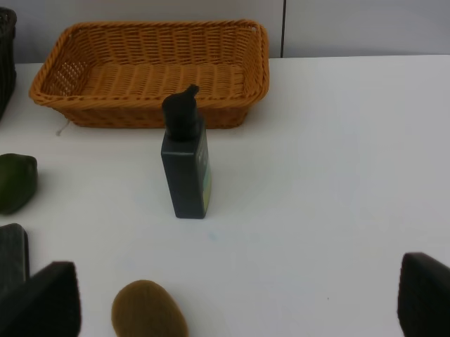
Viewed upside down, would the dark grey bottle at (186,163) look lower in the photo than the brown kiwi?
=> yes
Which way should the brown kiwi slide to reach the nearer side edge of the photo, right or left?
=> left
